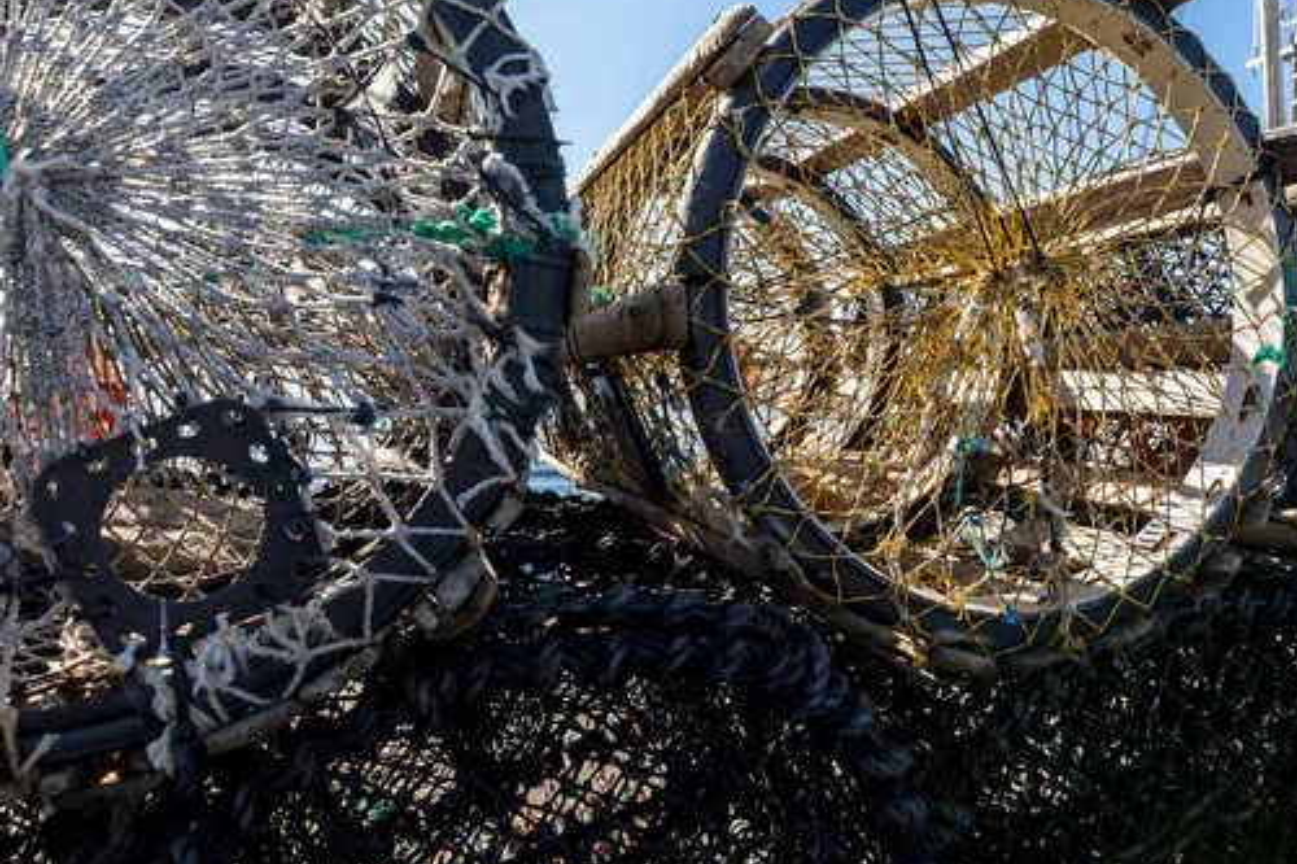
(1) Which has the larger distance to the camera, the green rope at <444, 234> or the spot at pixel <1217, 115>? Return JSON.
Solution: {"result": "spot at pixel <1217, 115>"}
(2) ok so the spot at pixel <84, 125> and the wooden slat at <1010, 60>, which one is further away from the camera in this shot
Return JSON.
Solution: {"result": "wooden slat at <1010, 60>"}
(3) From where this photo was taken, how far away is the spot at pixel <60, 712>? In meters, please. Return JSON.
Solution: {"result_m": 0.91}
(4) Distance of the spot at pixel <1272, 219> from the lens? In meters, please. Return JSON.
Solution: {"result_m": 1.40}
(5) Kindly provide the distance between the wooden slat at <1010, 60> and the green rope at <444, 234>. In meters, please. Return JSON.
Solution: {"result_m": 0.64}
